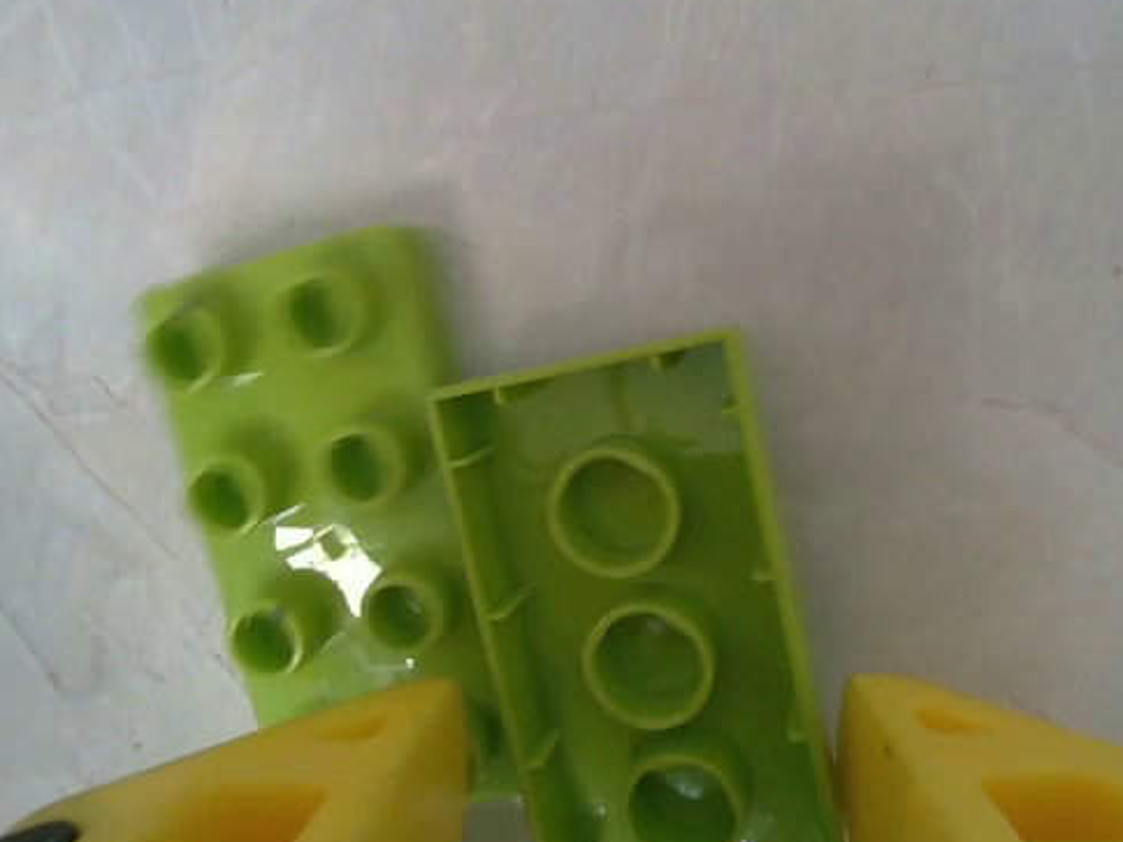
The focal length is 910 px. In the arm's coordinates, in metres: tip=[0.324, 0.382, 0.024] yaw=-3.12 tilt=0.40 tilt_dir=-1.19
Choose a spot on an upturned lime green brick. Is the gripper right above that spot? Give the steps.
Upturned lime green brick: pixel (627, 562)
Where the gripper would land: (651, 720)
Offset right in the image ~ -0.002 m
Offset up in the image ~ 0.017 m
Image right, in the arm's axes = (cos(yaw), sin(yaw)) = (cos(-3.12), sin(-3.12)) = (-1.000, -0.022)
Image up, in the arm's axes = (-sin(yaw), cos(yaw)) = (0.022, -1.000)
Move = offset right * image right + offset up * image up = -0.002 * (-1.000, -0.022) + 0.017 * (0.022, -1.000) = (0.002, -0.017) m
Target = tip + move = (0.324, 0.382) + (0.002, -0.017) = (0.326, 0.365) m
Distance to move = sqrt(0.002**2 + (-0.017)**2) = 0.017 m
Lined up (within 0.02 m)? 0.017 < 0.02, so yes
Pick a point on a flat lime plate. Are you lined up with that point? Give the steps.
Flat lime plate: pixel (291, 448)
Where the gripper would land: (651, 720)
Offset right in the image ~ -0.039 m
Offset up in the image ~ 0.028 m
Image right, in the arm's axes = (cos(yaw), sin(yaw)) = (cos(-3.12), sin(-3.12)) = (-1.000, -0.022)
Image up, in the arm's axes = (-sin(yaw), cos(yaw)) = (0.022, -1.000)
Move = offset right * image right + offset up * image up = -0.039 * (-1.000, -0.022) + 0.028 * (0.022, -1.000) = (0.040, -0.027) m
Target = tip + move = (0.324, 0.382) + (0.040, -0.027) = (0.364, 0.355) m
Distance to move = sqrt(0.040**2 + (-0.027)**2) = 0.048 m
Lined up (within 0.02 m)? 0.048 >= 0.02, so no
